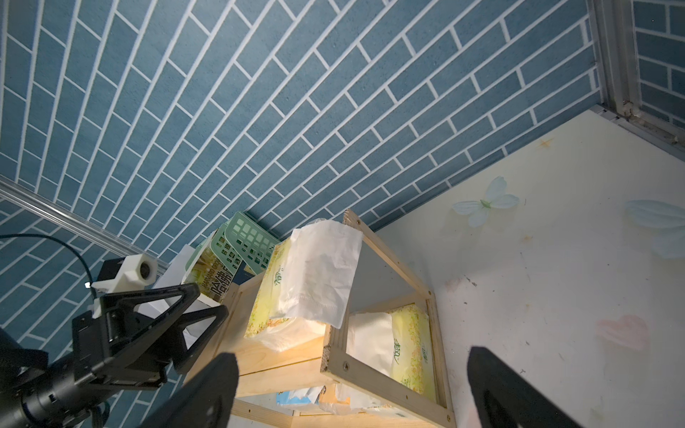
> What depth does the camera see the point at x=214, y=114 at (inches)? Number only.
19.6
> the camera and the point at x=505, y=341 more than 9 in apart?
yep
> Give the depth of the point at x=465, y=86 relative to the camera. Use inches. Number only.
17.3
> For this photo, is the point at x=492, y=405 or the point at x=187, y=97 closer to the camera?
point at x=492, y=405
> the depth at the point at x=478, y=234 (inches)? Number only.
17.2
